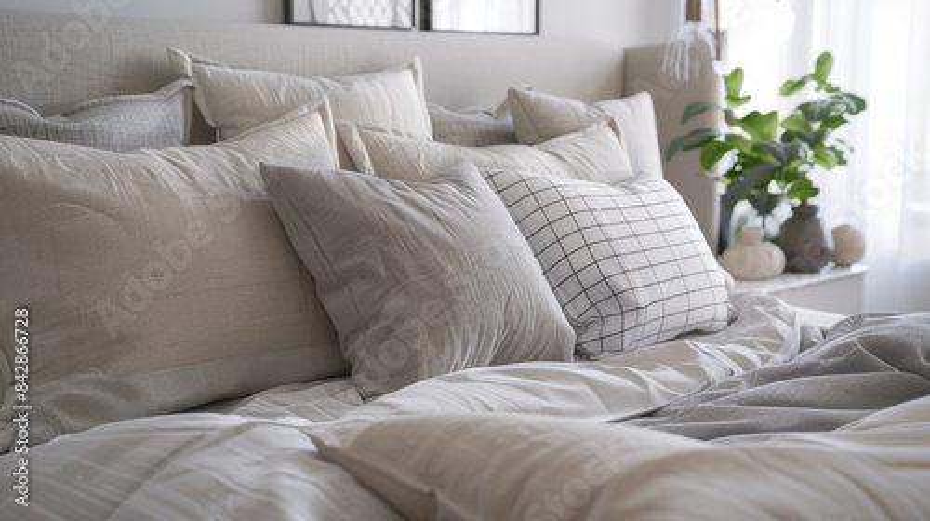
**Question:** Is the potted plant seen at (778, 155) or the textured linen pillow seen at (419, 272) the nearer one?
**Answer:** the textured linen pillow

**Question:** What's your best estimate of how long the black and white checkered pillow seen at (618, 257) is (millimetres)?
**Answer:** 507 mm

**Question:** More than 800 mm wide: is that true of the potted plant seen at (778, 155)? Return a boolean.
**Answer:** false

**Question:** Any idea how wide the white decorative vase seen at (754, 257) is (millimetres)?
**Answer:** 142 mm

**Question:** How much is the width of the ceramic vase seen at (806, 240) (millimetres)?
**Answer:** 111 mm

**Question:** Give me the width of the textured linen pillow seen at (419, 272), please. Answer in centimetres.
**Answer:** 41.3 cm

